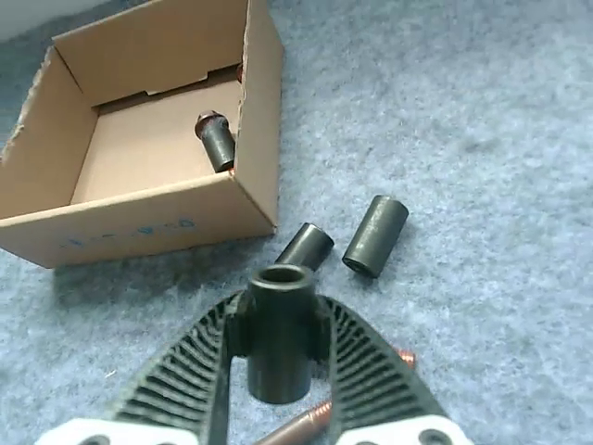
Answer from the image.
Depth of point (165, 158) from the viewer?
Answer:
27.3 cm
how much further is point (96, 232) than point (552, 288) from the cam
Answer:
5.2 cm
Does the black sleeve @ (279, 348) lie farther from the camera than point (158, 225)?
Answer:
No
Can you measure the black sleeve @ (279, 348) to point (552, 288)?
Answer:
11.6 cm
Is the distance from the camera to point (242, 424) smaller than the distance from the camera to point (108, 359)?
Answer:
Yes
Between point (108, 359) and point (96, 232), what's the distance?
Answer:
6.6 cm
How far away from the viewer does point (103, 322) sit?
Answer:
22.8 cm
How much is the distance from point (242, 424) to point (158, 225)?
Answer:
10.1 cm
